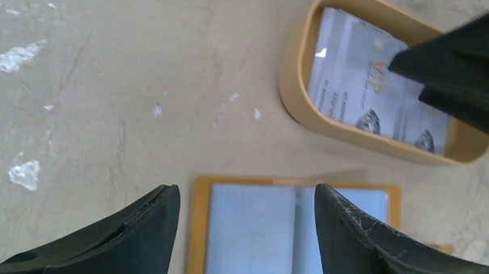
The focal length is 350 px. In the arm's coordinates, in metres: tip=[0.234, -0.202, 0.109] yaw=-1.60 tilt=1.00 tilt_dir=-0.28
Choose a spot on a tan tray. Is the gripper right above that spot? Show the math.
Tan tray: pixel (468, 142)
Spot straight below the gripper: (202, 186)
Error right in the image ~ 0.230 m
Error up in the image ~ 0.038 m
Image right, in the arm's axes = (cos(yaw), sin(yaw)) = (cos(-1.60), sin(-1.60)) = (-0.029, -1.000)
Image up, in the arm's axes = (-sin(yaw), cos(yaw)) = (1.000, -0.029)
Move = error right * image right + error up * image up = 0.230 * (-0.029, -1.000) + 0.038 * (1.000, -0.029) = (0.031, -0.231) m
Target = tip + move = (0.234, -0.202) + (0.031, -0.231) = (0.265, -0.433) m
Length of the move = sqrt(0.031**2 + (-0.231)**2) = 0.233 m
Lined up (within 0.02 m)? 0.233 >= 0.02, so no
